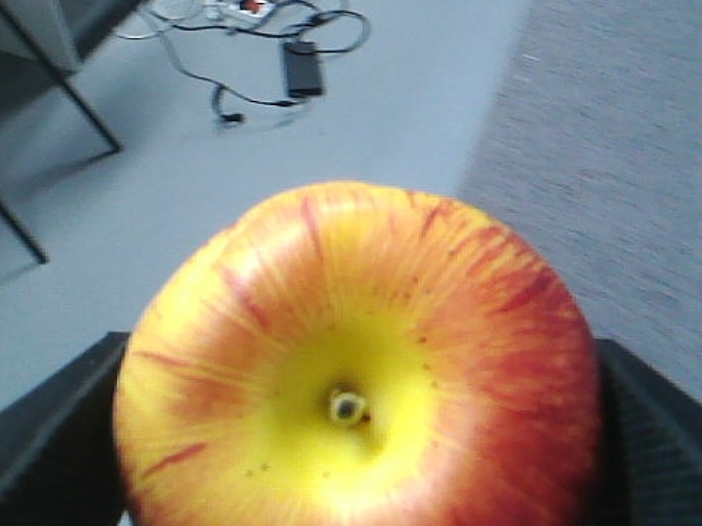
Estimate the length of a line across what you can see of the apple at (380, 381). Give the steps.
Actual size ~ 6.4 cm
Opposite edges: (119, 381), (597, 381)
Size in the image = 597 - 119 = 478 px
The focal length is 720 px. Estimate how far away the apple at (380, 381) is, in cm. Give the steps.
Depth = focal length * actual size / size in the image = 720 * 6.4 / 478 = 9.6 cm
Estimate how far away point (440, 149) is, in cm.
181.3
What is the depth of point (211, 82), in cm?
195.5
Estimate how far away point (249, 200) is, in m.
1.654
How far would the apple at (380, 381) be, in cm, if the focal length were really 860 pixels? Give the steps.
Depth = focal length * actual size / size in the image = 860 * 6.4 / 478 = 11.5 cm
